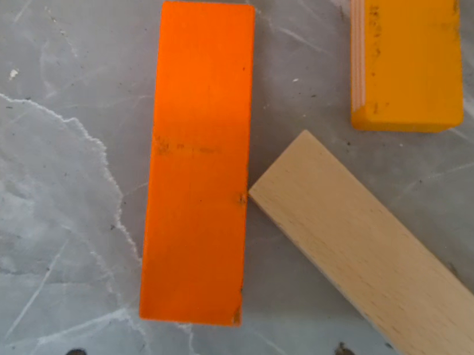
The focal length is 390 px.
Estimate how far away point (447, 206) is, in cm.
12.6
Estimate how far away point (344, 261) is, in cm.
11.0
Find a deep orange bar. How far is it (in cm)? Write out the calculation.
Position in the image: (195, 164)
Endpoints: (150, 161), (247, 166)
Size in pixels = √((247 - 150)² + (166 - 161)²) = 97 px
Real size ≈ 2.8 cm
Distance from the camera = focal length · real size / size in pixels = 390 · 2.8 / 97 = 11.3 cm
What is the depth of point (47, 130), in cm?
13.3
